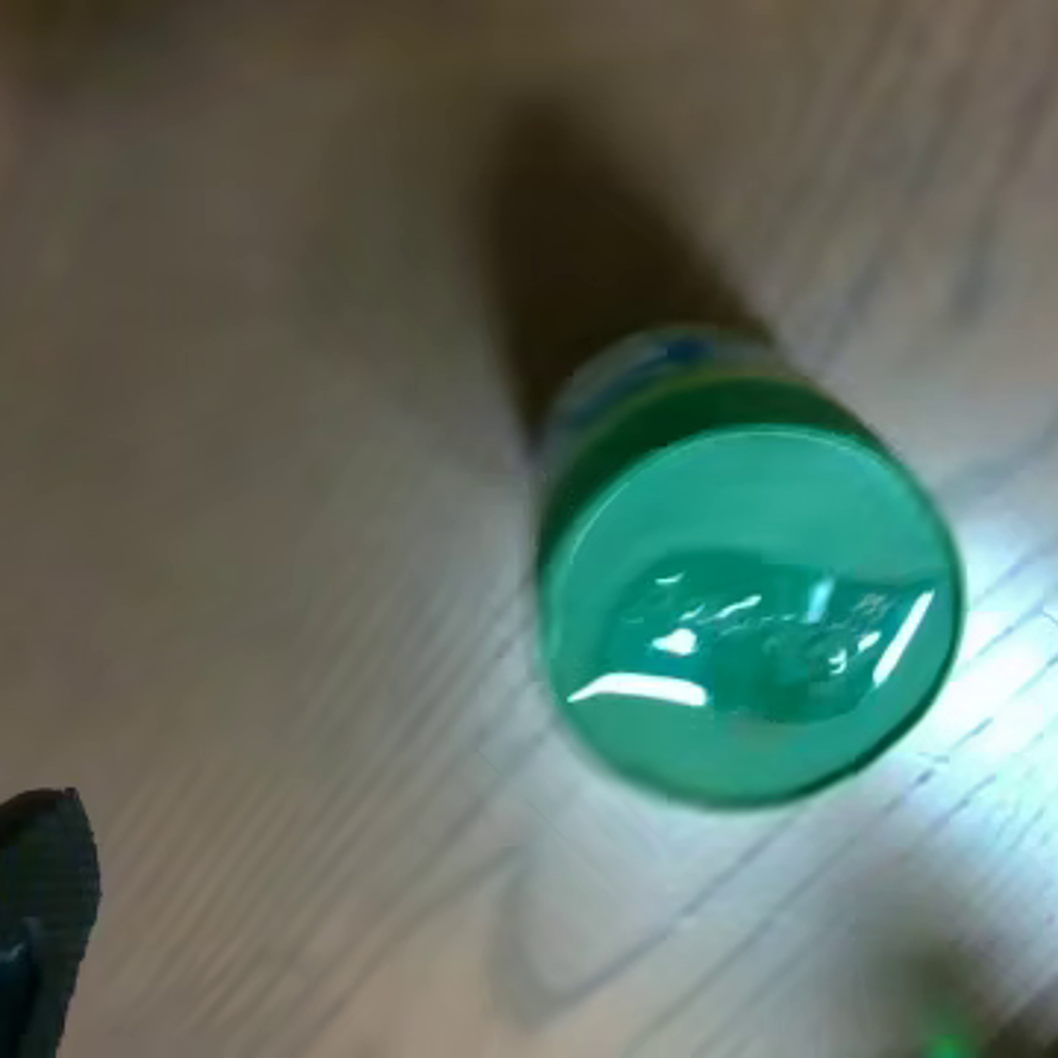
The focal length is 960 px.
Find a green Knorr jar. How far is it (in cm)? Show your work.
Location: (747, 559)
Opposite edges: (539, 567), (959, 567)
Span in pixels = 959 - 539 = 420 px
True span ≈ 6.2 cm
Distance from the camera = focal length · true span / span in pixels = 960 · 6.2 / 420 = 14.2 cm
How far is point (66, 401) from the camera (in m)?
0.200
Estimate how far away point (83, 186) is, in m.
0.186
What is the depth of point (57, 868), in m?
0.089
